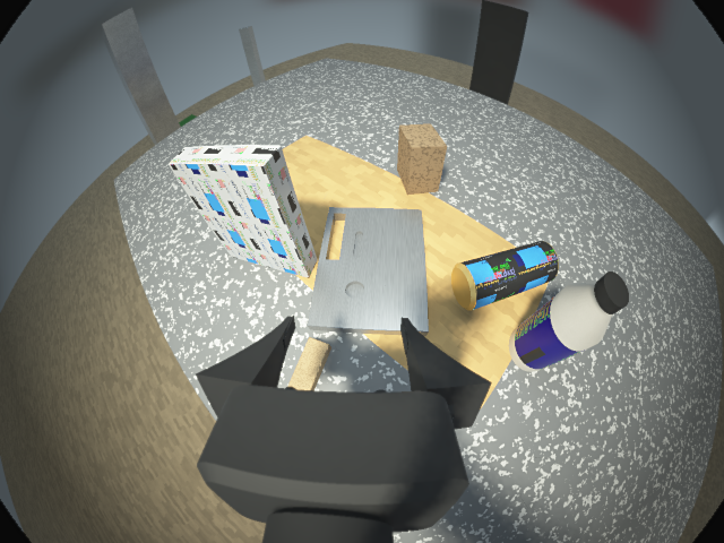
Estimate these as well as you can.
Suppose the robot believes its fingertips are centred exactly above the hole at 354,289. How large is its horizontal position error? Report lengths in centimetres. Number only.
7
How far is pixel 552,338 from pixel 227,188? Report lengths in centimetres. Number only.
31
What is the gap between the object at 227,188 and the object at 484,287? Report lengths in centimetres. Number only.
16
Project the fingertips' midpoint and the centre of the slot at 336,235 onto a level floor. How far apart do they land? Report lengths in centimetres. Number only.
15
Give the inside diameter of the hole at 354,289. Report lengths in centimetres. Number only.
2
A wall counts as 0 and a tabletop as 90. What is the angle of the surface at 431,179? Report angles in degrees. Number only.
0
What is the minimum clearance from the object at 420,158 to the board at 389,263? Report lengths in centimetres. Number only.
4
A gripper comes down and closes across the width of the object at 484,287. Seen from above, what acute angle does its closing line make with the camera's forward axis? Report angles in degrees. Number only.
14
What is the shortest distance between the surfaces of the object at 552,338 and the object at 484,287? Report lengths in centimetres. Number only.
3
